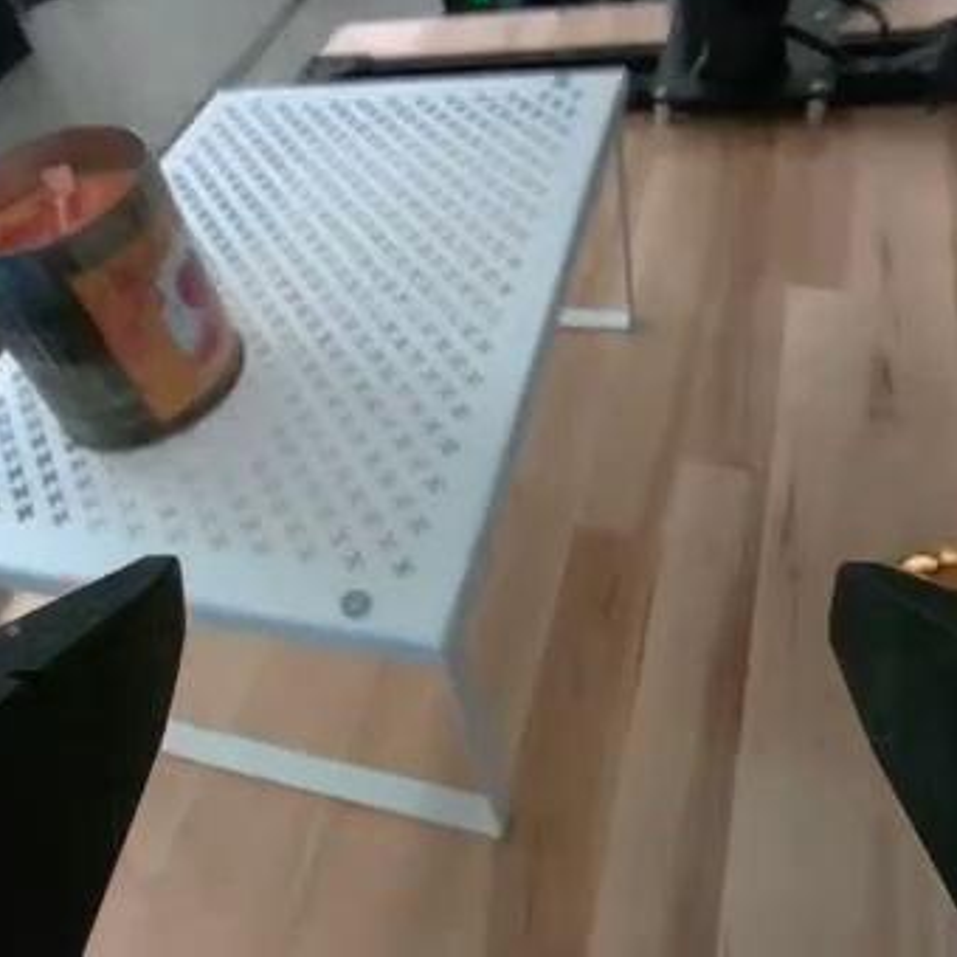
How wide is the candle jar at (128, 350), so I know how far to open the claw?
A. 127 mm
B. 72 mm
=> B.
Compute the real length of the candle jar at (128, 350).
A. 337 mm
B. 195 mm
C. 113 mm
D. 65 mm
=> C.
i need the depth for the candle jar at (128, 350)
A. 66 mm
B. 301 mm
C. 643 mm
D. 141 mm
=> B.
